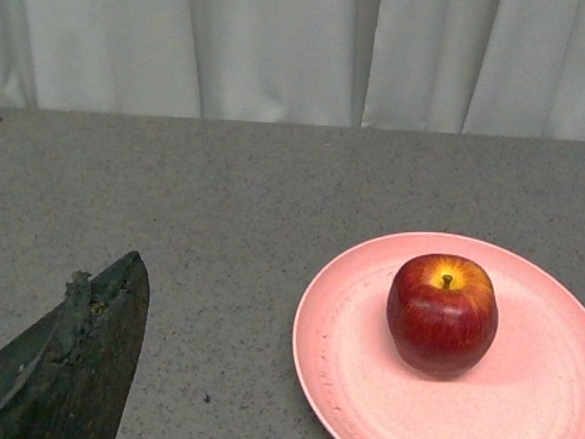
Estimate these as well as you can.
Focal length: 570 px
Operator: With the gripper opened to 10 cm, will the apple seen at x=443, y=308 fit between the fingers? Answer in JSON.
Robot: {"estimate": true}
